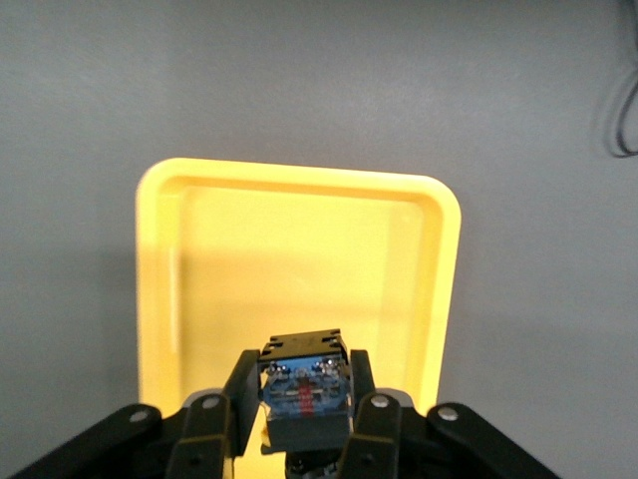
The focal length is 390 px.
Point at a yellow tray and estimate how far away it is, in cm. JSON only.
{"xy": [255, 251], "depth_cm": 34.6}
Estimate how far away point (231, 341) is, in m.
0.361
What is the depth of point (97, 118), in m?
0.329
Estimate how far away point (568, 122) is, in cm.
32.5
